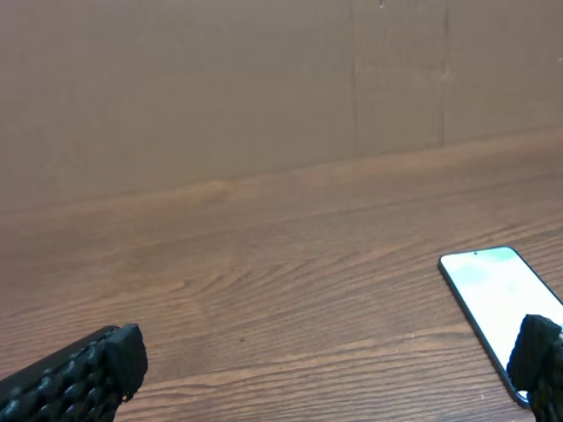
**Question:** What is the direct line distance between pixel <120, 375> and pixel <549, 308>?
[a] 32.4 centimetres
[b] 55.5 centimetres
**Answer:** a

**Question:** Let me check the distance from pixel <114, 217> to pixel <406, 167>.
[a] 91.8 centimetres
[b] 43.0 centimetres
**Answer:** b

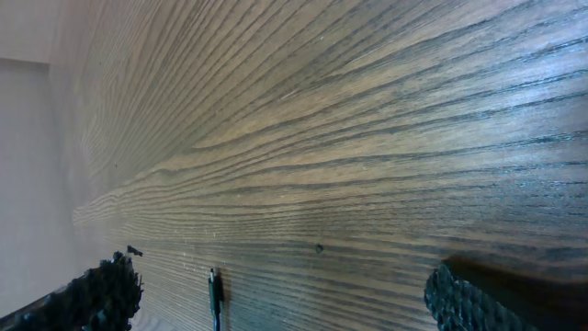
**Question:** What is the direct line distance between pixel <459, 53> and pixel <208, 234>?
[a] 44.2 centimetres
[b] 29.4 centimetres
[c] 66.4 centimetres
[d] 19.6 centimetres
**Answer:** d

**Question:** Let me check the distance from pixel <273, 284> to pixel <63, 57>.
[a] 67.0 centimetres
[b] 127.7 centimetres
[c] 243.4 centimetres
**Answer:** a

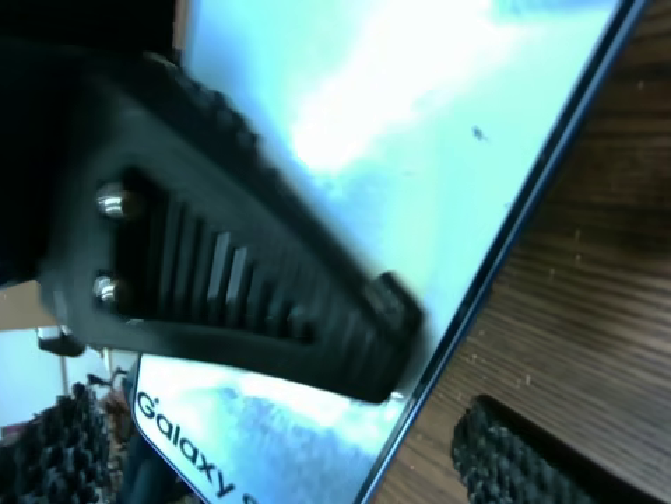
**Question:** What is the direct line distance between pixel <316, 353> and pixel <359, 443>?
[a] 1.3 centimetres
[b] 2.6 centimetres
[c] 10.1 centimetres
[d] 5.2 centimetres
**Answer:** b

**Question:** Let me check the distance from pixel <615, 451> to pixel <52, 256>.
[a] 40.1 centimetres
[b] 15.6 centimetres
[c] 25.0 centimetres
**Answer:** b

